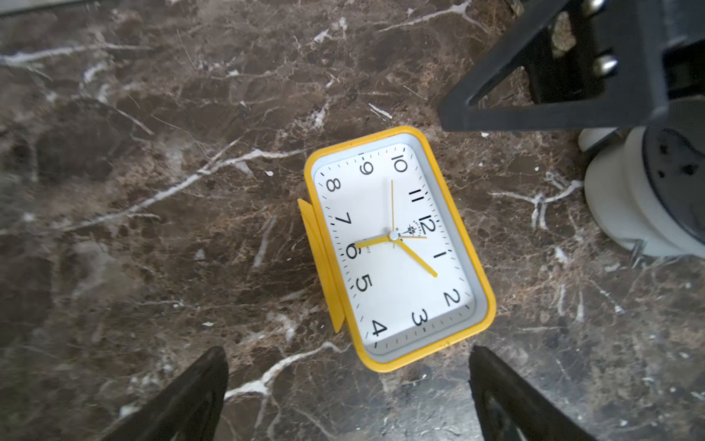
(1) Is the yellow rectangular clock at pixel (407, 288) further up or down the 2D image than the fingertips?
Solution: The yellow rectangular clock at pixel (407, 288) is further up in the 2D image.
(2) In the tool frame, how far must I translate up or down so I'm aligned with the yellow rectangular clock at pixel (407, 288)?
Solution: It's 3.1 cm down in the gripper's frame.
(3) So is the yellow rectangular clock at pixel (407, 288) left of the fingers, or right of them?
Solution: Hmm, right.
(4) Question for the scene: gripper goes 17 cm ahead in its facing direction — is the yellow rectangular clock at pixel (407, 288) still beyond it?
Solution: nope
